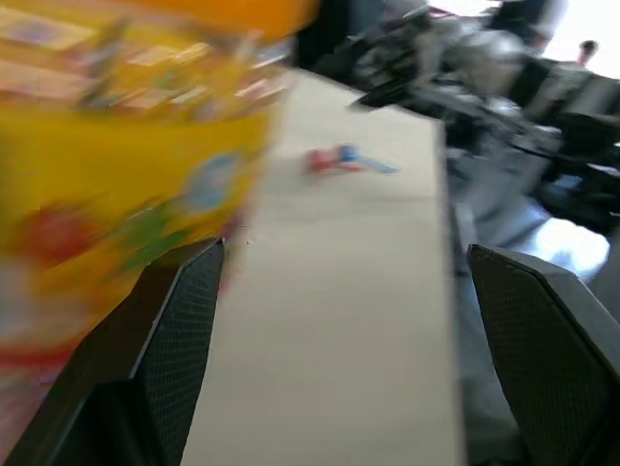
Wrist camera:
Q1. how far away is the point at (180, 363) from the camera in this shot
A: 24.4 cm
B: 7.1 cm
C: 13.2 cm
D: 45.1 cm
A1. B

Q2. Say the depth of the point at (537, 302).
A: 1.7 cm
B: 7.2 cm
C: 3.5 cm
A2. B

Q3. From where this photo was taken, how far away is the point at (358, 167)?
A: 20.1 cm
B: 33.6 cm
C: 56.1 cm
A3. C

Q4. Guess how far the point at (209, 240) is from the lens.
A: 5.0 cm
B: 2.6 cm
C: 9.6 cm
D: 1.4 cm
A4. C

Q5. how much deeper in the frame is the point at (389, 57) than the point at (201, 359)
A: 20.1 cm
B: 34.6 cm
C: 6.8 cm
D: 11.7 cm
A5. B

